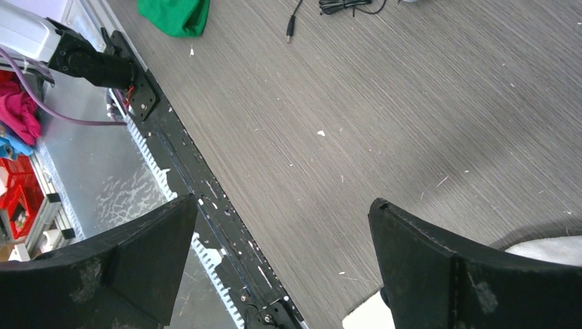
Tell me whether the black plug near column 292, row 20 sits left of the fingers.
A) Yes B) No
B) No
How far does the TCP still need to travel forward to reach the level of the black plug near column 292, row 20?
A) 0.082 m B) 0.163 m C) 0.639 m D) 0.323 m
D) 0.323 m
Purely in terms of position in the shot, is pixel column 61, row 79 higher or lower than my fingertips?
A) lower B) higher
B) higher
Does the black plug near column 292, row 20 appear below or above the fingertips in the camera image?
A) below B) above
B) above
